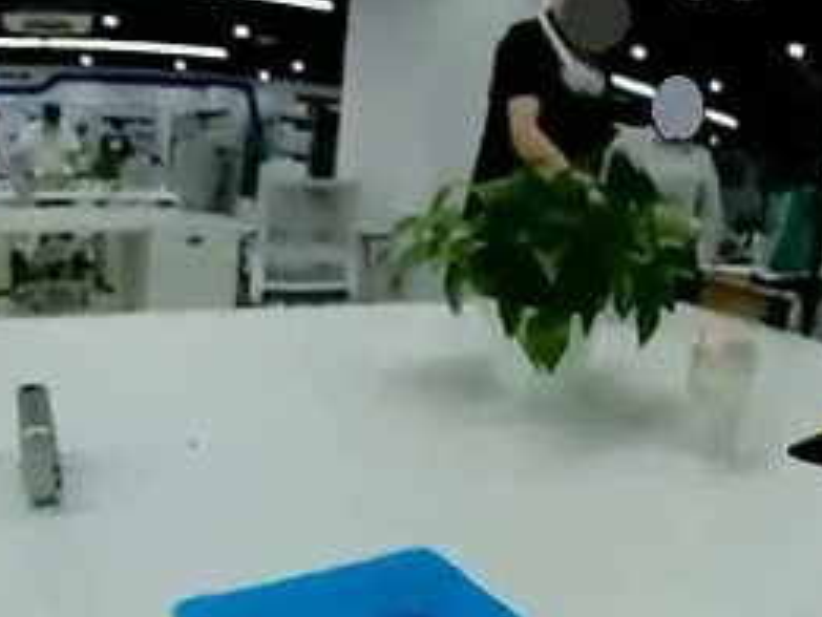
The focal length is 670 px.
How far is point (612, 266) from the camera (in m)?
0.729
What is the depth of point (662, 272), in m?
0.736
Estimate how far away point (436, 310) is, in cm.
136.4
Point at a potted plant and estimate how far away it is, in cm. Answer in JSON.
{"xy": [568, 253], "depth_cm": 72.3}
